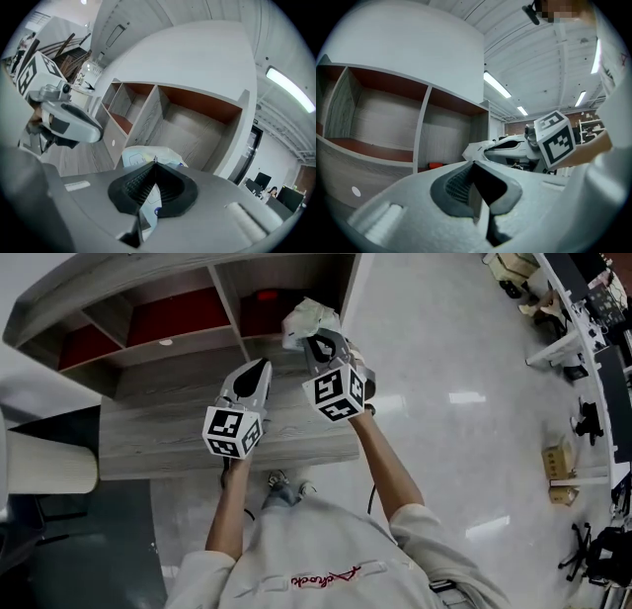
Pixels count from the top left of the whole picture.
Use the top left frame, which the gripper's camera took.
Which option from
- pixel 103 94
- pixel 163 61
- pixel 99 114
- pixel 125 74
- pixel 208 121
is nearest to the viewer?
pixel 208 121

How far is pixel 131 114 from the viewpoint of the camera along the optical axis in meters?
0.491

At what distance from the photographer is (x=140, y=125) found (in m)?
0.260

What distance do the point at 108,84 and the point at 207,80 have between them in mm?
1527

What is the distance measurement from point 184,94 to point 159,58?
1.845ft

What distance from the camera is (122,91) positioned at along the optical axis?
429 mm

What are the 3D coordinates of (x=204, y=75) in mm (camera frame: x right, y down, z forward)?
(222, -235, 281)

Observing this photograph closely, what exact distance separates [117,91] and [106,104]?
28.9 centimetres

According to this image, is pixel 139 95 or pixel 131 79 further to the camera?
pixel 131 79

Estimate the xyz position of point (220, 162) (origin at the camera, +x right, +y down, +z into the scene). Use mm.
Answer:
(120, 70, 108)

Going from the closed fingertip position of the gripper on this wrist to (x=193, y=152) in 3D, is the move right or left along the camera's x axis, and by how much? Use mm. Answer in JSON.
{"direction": "right", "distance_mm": 136}

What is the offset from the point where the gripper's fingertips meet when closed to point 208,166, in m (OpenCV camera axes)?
(0.151, 0.065, 0.065)

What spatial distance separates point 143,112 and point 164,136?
140 millimetres

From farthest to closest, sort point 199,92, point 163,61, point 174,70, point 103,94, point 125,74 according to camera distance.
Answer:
point 103,94, point 125,74, point 163,61, point 174,70, point 199,92

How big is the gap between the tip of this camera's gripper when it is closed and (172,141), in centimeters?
20.2

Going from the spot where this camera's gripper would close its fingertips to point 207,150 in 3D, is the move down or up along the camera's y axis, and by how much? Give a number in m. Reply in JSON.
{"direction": "down", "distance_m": 0.033}

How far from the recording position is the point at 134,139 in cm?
26.7

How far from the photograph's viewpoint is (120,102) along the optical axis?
45.3 centimetres

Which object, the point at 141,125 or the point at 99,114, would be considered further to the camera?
the point at 99,114

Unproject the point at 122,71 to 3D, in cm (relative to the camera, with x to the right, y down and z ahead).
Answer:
(-52.6, -80.6, 90.9)

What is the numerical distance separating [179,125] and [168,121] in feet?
0.183

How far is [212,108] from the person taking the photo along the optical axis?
17.4 cm

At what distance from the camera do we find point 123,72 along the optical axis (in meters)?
0.852

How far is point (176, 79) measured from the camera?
0.357m

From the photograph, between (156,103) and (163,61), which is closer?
(156,103)

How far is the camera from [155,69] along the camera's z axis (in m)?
0.481

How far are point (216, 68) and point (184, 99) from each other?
0.273m
